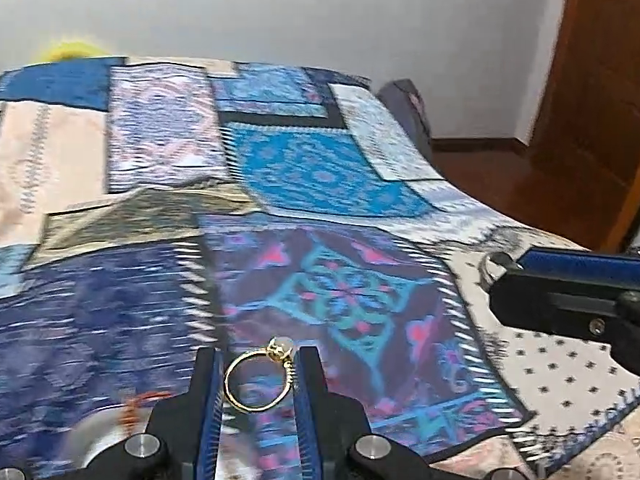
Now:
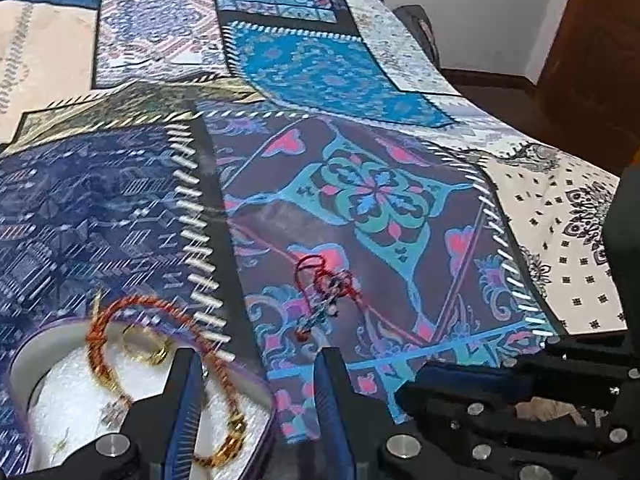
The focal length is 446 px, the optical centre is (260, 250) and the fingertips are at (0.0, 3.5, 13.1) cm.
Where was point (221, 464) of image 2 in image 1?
out of view
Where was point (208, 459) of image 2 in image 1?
out of view
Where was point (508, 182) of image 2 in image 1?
[469, 271]
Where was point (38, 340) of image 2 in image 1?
[85, 420]
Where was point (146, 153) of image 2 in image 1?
[160, 269]
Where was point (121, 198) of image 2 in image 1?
[142, 307]
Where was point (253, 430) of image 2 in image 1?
out of view
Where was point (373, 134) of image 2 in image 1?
[350, 238]
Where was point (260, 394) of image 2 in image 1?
[254, 458]
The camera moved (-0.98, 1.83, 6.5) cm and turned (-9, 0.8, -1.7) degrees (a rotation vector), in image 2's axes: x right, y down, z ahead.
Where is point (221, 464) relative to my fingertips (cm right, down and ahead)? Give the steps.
In image 1: out of view, so can't triangulate
Depth by eye: about 13.7 cm
Right of the camera: about -1.3 cm
Down from the camera: about 7.2 cm
From the fingertips = (right, down, depth) - fingertips = (-1.3, 7.2, 13.7) - (0.0, 3.5, 13.1) = (-1.3, 3.7, 0.6) cm
Would closing now pinch that exact spot? no
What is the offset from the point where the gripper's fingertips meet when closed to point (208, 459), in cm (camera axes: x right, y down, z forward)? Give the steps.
In image 1: out of view, so can't triangulate
Depth by eye: about 14.0 cm
Right of the camera: about -1.8 cm
Down from the camera: about 7.2 cm
From the fingertips = (right, down, depth) - fingertips = (-1.8, 7.2, 14.0) - (0.0, 3.5, 13.1) = (-1.8, 3.7, 0.9) cm
Would closing now pinch that exact spot? no
